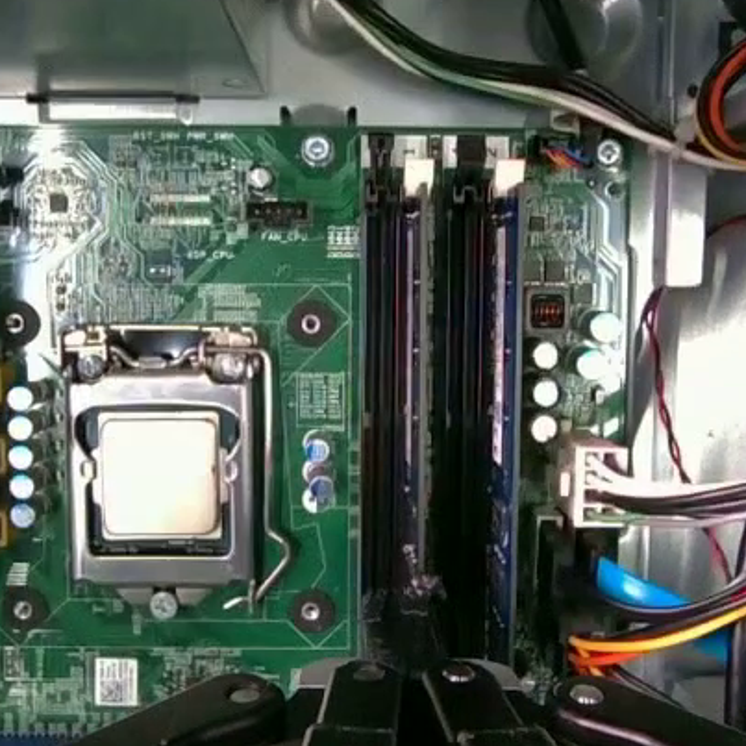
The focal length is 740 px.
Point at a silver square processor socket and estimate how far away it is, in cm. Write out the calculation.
Position in the image: (154, 472)
Opposite edges: (157, 411), (157, 539)
Apparent size = 539 - 411 = 128 px
Actual size ≈ 3.2 cm
Depth = focal length * actual size / apparent size = 740 * 3.2 / 128 = 18.5 cm
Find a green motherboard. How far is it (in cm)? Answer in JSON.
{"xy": [226, 200], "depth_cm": 18.4}
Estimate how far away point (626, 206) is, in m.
0.186
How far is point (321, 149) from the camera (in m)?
0.182
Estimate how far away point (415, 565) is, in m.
0.181
